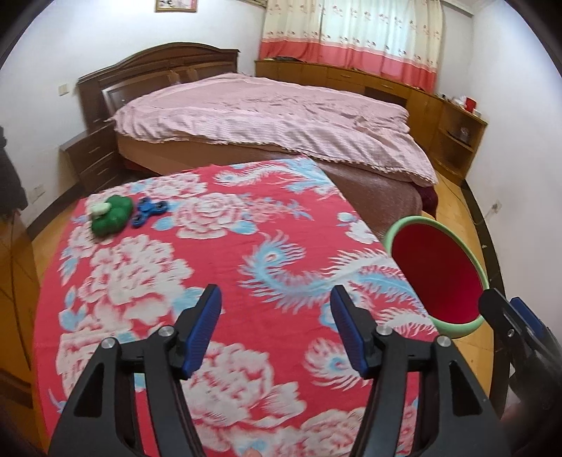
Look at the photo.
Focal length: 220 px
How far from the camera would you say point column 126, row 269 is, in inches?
Roughly 9.4 in.
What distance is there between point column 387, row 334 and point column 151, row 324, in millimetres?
Around 228 mm.
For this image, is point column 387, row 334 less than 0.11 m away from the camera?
Yes.
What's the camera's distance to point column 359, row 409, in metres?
That's 0.140 m.
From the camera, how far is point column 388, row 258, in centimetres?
Approximately 27.1 cm.
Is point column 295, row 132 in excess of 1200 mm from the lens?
No.
